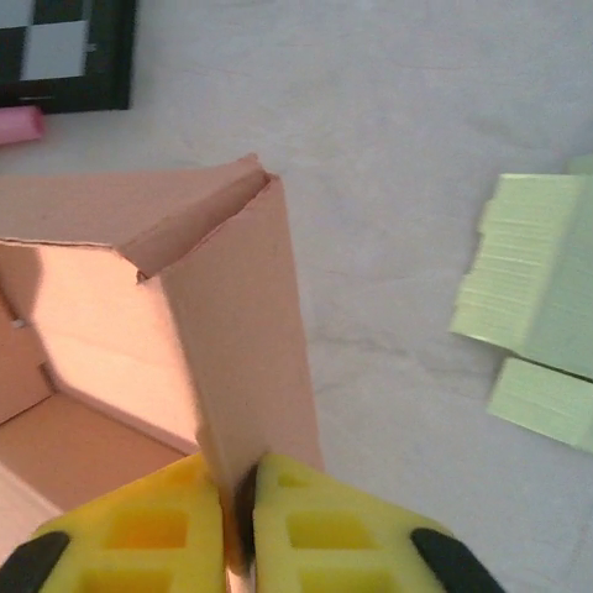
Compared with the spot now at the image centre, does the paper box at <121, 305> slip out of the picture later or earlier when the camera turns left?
later
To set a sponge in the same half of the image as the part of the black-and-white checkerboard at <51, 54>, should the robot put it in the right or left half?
left
